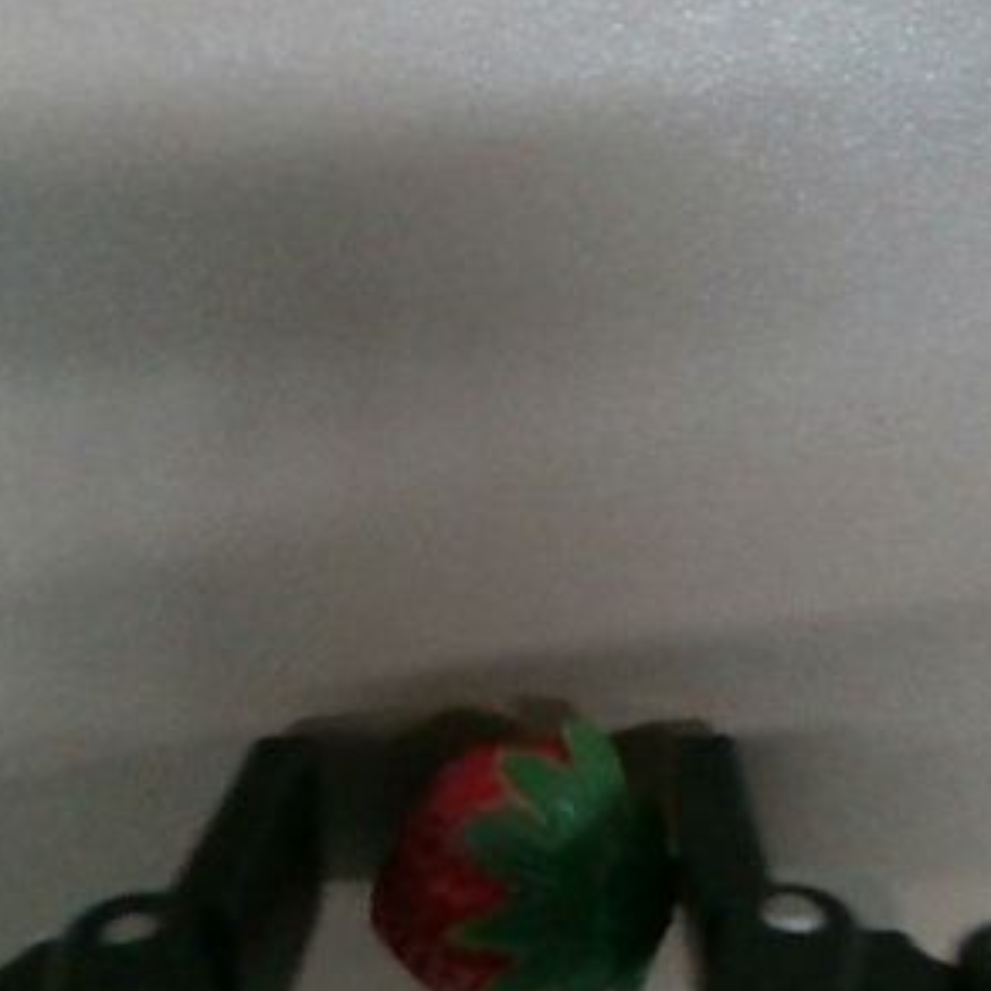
Prompt: Can you estimate how wide the strawberry actually is, in cm? Answer in JSON.
Response: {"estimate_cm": 3.0}

